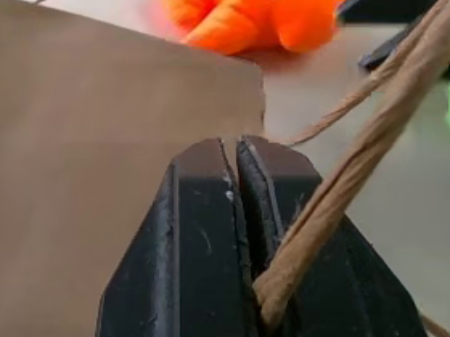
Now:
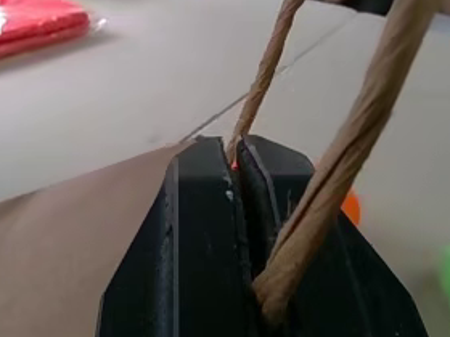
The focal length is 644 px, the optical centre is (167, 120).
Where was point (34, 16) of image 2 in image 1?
out of view
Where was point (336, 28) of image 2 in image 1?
out of view
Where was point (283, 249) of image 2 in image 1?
on the gripper
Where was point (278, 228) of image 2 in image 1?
on the gripper
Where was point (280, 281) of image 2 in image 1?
on the gripper
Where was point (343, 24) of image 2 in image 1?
out of view
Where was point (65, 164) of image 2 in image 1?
out of view
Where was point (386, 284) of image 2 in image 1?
on the gripper
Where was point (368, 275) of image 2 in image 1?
on the gripper
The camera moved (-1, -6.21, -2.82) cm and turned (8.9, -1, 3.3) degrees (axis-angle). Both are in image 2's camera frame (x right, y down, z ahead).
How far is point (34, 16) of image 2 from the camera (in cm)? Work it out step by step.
Match in image 1: out of view, so can't triangulate
Depth by eye ≈ 58.7 cm
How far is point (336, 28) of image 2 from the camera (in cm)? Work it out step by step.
Match in image 1: out of view, so can't triangulate
Depth by eye ≈ 67.7 cm
